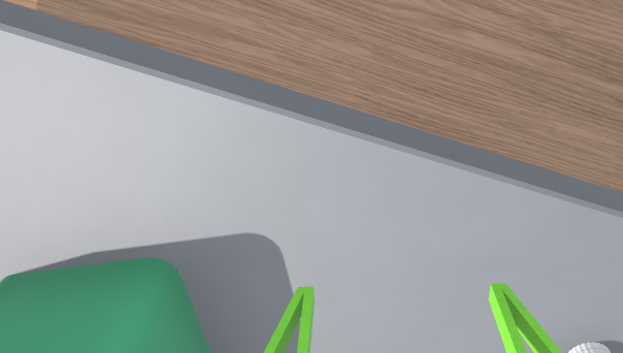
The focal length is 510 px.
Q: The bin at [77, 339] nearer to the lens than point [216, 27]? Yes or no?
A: yes
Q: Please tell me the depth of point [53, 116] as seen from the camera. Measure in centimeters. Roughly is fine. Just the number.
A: 22
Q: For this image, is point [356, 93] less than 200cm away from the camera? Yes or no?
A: yes
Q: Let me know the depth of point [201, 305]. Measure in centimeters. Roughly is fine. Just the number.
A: 27
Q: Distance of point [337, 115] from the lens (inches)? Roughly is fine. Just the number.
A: 9
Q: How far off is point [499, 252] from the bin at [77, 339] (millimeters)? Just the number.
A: 185
